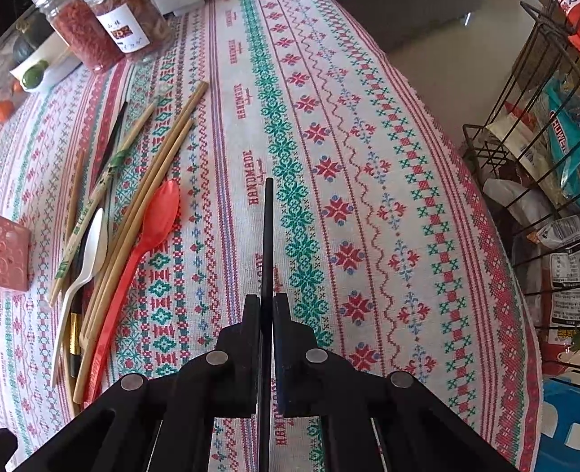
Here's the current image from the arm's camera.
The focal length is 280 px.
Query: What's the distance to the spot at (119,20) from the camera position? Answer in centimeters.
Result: ~15.9 centimeters.
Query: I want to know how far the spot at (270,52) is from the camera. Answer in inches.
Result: ~8.1 inches.
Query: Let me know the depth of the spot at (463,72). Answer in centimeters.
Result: ~55.0 centimeters.
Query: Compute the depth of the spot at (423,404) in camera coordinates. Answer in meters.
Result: ~0.058 meters.
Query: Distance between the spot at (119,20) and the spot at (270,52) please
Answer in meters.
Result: ~0.151 meters.
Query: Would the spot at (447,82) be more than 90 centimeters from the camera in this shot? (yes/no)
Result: No.
